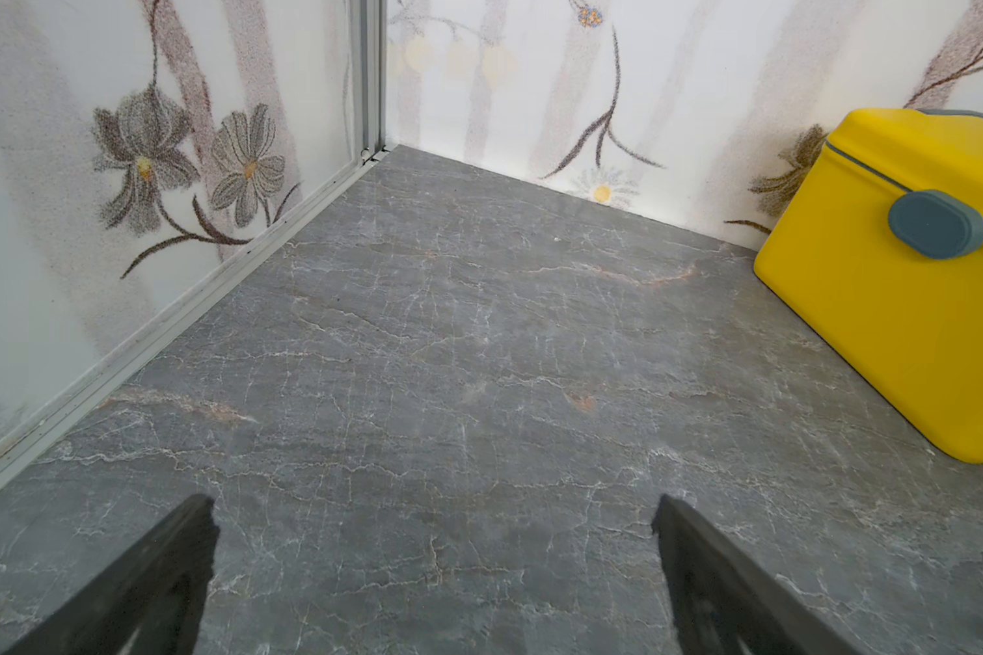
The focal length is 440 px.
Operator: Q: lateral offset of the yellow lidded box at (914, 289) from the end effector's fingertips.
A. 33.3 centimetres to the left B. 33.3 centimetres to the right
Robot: B
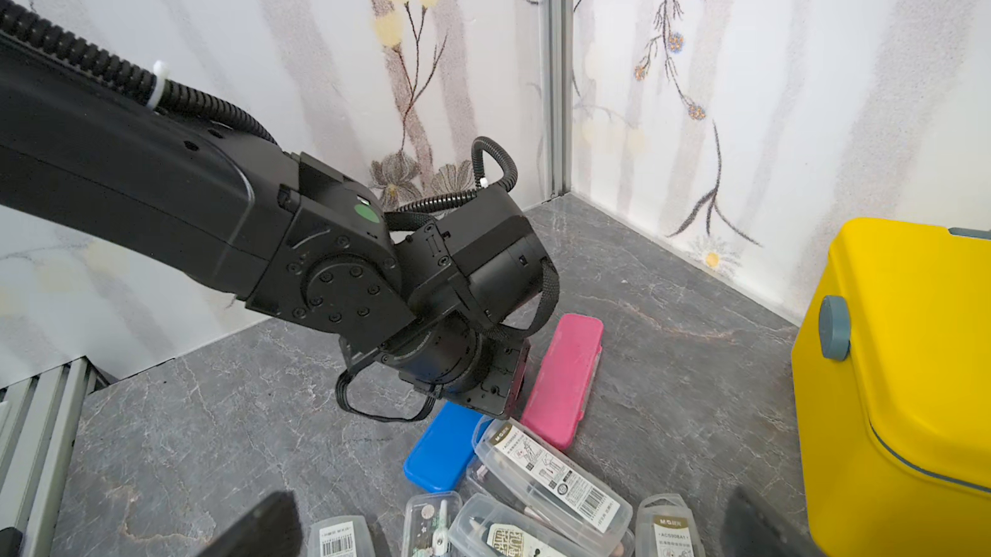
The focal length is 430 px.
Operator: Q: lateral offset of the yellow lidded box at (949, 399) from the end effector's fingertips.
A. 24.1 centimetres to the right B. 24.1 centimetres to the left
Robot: A
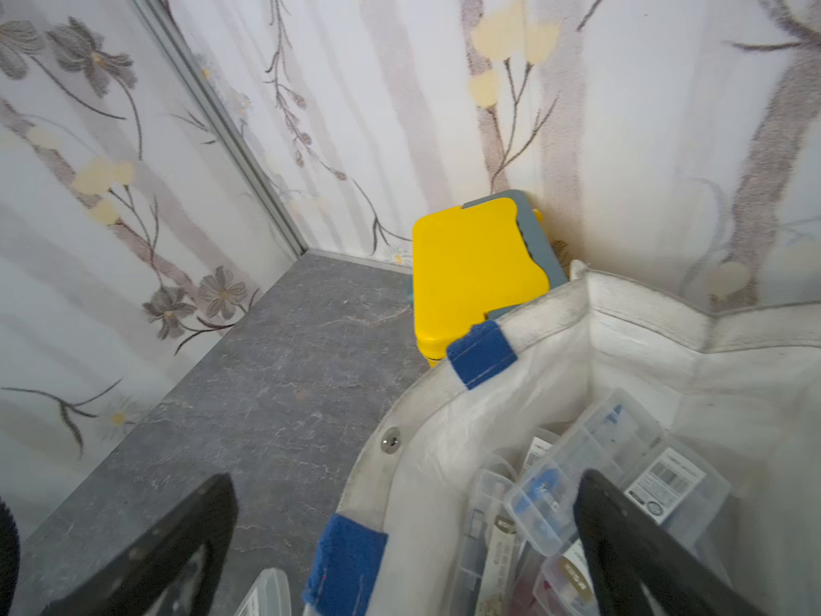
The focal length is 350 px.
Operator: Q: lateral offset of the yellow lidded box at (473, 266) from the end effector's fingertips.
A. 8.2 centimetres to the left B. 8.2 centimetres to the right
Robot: B
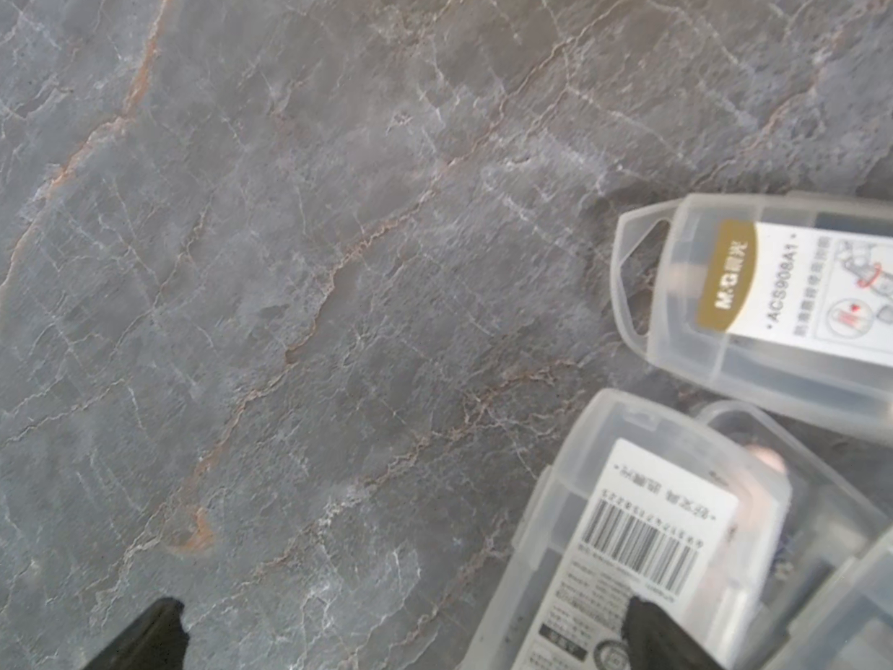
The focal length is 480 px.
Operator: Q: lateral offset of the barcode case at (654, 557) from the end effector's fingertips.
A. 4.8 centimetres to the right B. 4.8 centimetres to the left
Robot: A
